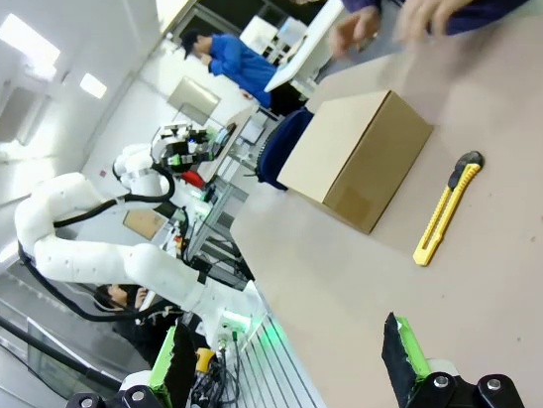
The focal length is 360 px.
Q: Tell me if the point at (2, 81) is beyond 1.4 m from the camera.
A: Yes.
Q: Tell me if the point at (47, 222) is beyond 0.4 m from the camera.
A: Yes.
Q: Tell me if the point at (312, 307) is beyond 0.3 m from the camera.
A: Yes.
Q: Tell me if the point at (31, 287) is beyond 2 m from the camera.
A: Yes.
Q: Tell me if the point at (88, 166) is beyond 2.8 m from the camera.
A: Yes.
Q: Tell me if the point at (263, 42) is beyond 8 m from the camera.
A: No.
